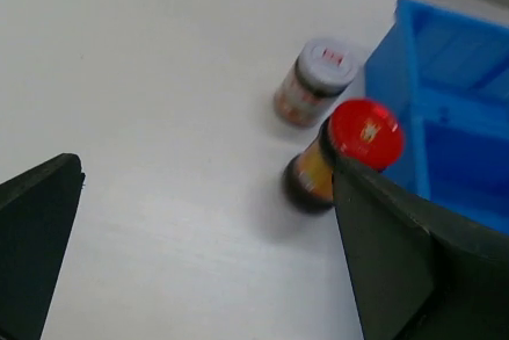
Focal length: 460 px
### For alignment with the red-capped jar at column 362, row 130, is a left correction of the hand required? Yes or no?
No.

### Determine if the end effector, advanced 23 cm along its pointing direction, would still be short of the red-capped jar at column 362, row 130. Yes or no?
No.

